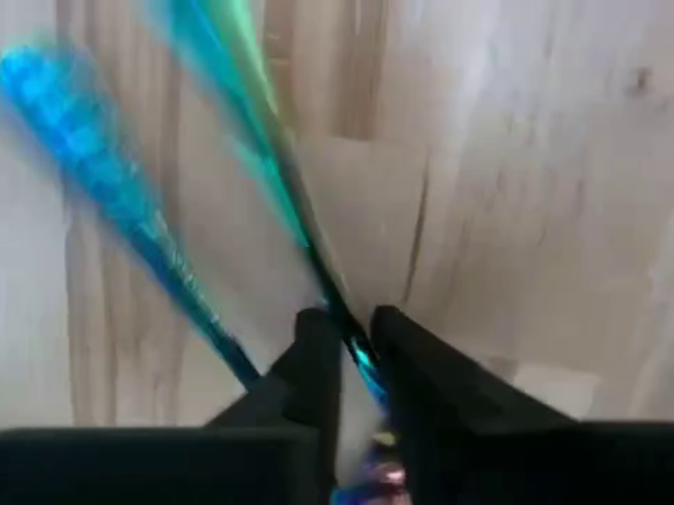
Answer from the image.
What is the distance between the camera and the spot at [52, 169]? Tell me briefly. Close to 9.7 cm.
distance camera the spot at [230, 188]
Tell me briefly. Estimated at 9.6 cm.
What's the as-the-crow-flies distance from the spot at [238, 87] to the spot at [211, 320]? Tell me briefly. It comes to 5.2 cm.
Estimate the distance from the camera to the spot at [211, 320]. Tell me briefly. Somewhere near 10.6 cm.
